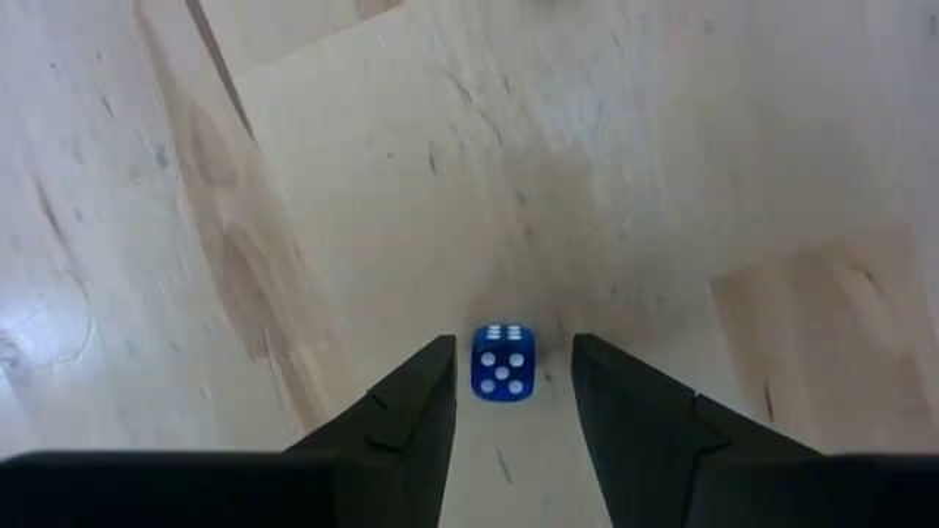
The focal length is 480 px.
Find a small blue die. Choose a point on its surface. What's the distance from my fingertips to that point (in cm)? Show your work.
Where the fingertips would meet: pixel (517, 351), depth: about 11.0 cm
Small blue die: pixel (501, 361), depth: about 10.6 cm
Forward = object depth - fingertip depth = 10.6 - 11.0 = -0.4 cm
Right of the fingertips: about -0.4 cm
Down from the fingertips: about 0.2 cm
Straight-line distance = sqrt(forward^2 + right^2 + down^2) = sqrt((-0.4)^2 + (-0.4)^2 + 0.2^2) = 0.6 cm
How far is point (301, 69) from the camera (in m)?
0.107
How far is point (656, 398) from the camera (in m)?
0.073
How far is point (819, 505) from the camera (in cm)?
4.1
